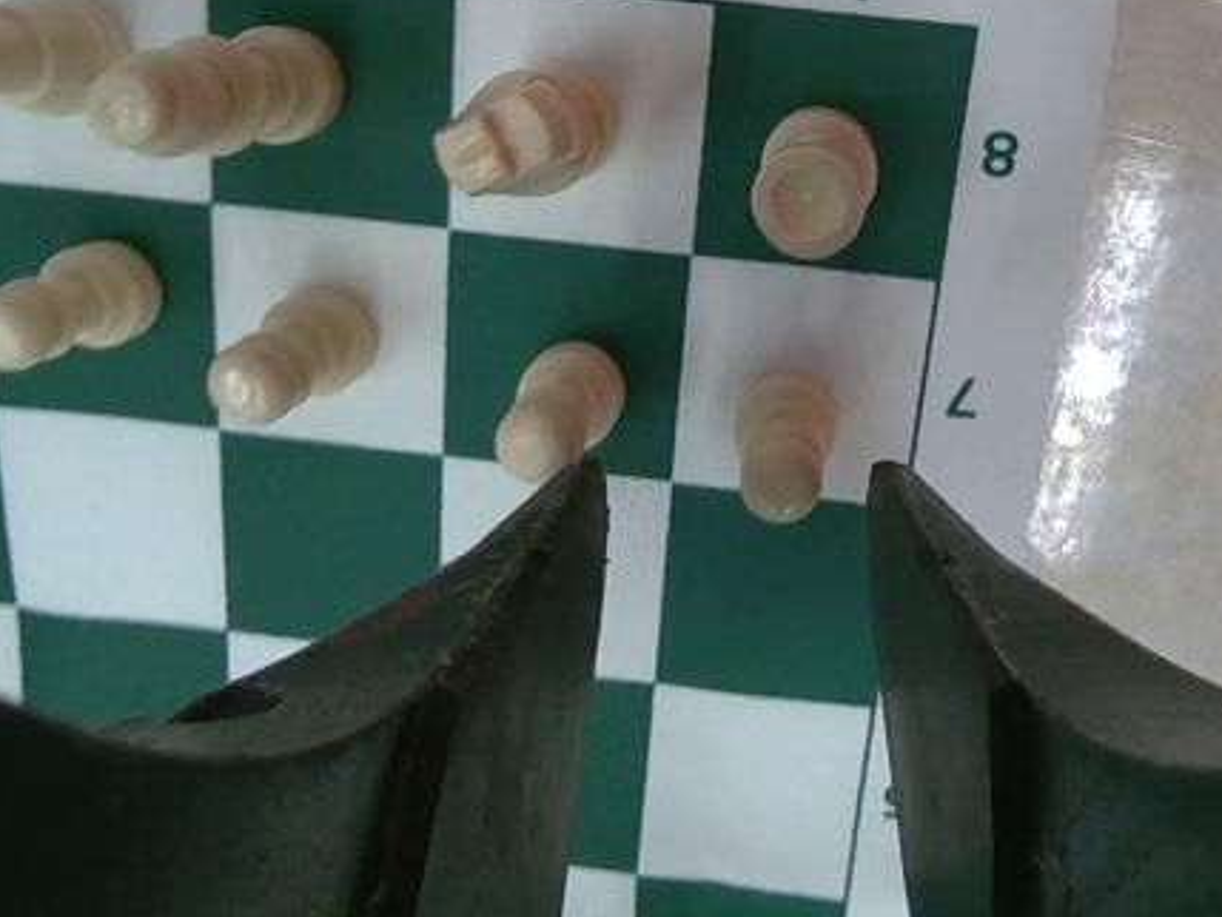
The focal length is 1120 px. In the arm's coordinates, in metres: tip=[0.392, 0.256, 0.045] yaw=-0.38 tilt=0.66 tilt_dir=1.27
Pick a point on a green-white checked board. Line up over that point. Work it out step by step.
Green-white checked board: at (92, 553)
Going straight down, the gripper lands at: (739, 484)
Offset right in the image ≈ -0.112 m
Offset up in the image ≈ -0.025 m
Image right, in the arm's axes = (cos(yaw), sin(yaw)) = (cos(-0.38), sin(-0.38)) = (0.929, -0.371)
Image up, in the arm's axes = (-sin(yaw), cos(yaw)) = (0.371, 0.929)
Move = offset right × image right + offset up × image up = -0.112 × (0.929, -0.371) + (-0.025) × (0.371, 0.929) = (-0.113, 0.018) m
New position = tip + move = (0.392, 0.256) + (-0.113, 0.018) = (0.279, 0.274) m
Distance to move = √((-0.113)² + 0.018²) = 0.114 m
Already lined up (within 0.02 m)? 0.114 ≥ 0.02, so no
